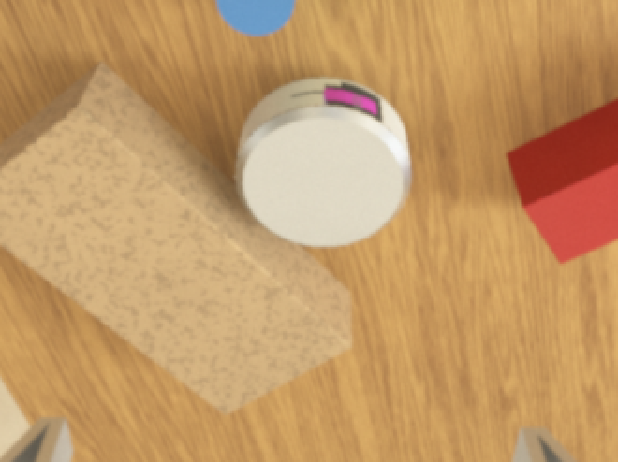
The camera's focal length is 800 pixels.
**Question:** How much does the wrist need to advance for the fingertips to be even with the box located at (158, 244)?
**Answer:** 9.1 in.

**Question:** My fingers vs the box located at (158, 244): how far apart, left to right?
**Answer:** 2.8 in to the left.

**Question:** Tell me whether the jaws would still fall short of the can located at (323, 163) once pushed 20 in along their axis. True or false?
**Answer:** False.

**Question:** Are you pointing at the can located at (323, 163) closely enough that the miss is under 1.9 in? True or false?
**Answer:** False.

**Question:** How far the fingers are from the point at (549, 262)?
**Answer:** 14.4 in.

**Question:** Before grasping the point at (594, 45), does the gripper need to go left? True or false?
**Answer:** False.

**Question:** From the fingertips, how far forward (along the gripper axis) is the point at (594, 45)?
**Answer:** 10.6 in.

